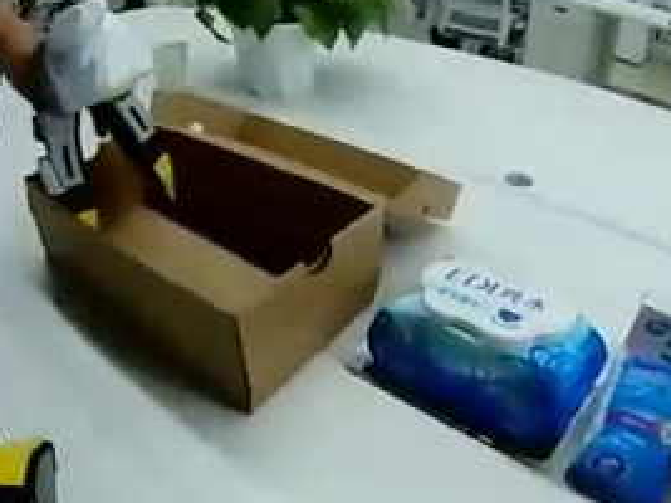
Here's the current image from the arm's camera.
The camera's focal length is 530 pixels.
<question>If this photo were flipped left to right, which half would the wipes pack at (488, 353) appear in, left or right?</question>
<answer>left</answer>
<question>Because of the wipes pack, which side of the frame is the safe lane, left or right?</question>
<answer>left</answer>
